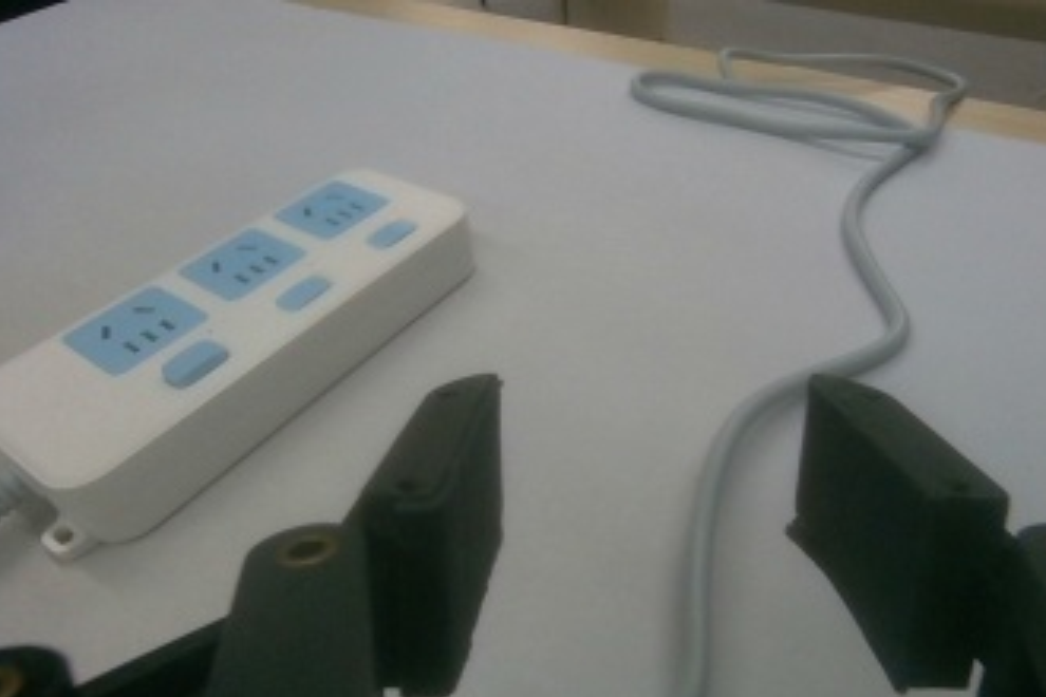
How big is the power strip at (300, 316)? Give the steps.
Physical size ≈ 15.9 cm
Edge pixels: (23, 477), (464, 222)
Size in pixels = √((464 - 23)² + (477 - 222)²) = 509 px
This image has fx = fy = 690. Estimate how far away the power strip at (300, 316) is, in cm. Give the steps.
Depth = focal length · physical size / size in pixels = 690 · 15.9 / 509 = 21.6 cm
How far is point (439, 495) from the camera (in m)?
0.071
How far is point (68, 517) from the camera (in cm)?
19.0
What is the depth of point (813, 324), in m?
0.261
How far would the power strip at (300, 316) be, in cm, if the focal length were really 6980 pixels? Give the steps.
Depth = focal length · physical size / size in pixels = 6980 · 15.9 / 509 = 218.0 cm
